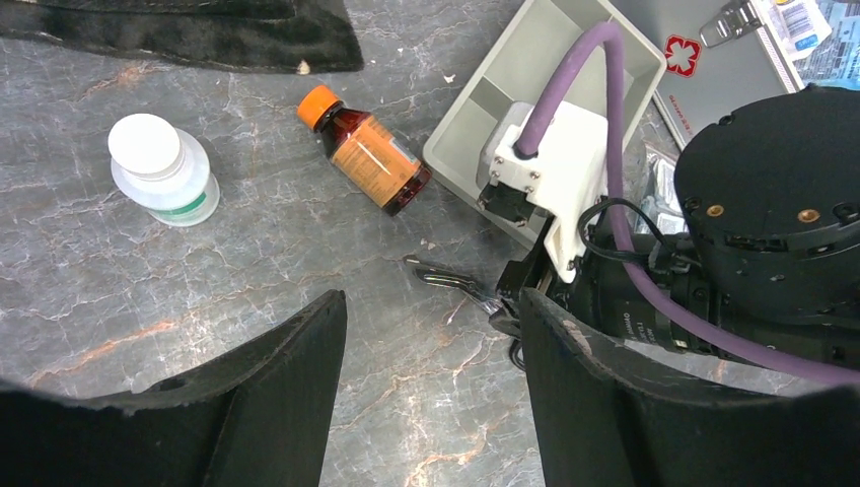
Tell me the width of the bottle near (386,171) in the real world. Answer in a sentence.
The bottle near (386,171) has a width of 0.041 meters.
